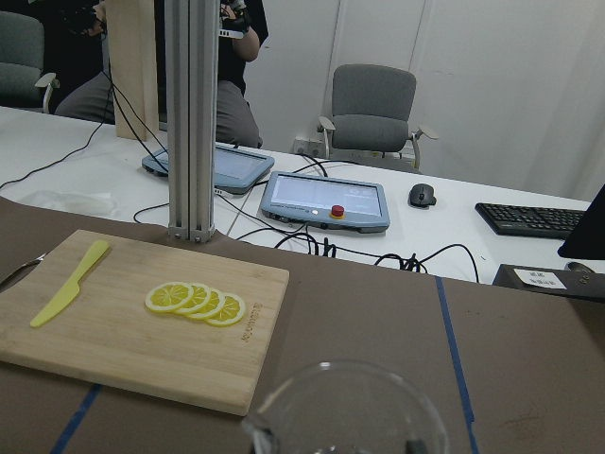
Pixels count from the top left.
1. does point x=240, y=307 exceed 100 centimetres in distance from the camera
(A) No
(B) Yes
A
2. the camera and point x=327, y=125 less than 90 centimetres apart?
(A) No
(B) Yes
A
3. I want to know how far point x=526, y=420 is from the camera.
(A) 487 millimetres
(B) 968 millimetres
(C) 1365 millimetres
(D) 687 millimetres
A
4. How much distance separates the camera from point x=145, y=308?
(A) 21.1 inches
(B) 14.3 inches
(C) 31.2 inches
A
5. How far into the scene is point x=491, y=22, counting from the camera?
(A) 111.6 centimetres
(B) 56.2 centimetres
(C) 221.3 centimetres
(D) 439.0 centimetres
C
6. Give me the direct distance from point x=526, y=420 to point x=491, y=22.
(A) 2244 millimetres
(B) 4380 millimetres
A
